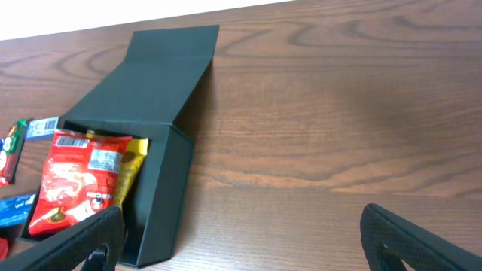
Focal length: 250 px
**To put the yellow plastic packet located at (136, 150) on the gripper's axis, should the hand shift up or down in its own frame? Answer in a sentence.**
In the tool frame, pointing straight at the yellow plastic packet located at (136, 150) requires the gripper to move down.

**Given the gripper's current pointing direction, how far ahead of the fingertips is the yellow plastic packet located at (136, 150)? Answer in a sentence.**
In the gripper's forward direction, the gap from the tips to the yellow plastic packet located at (136, 150) measures 0.286 m.

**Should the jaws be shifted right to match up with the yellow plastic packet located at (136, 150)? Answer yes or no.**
no

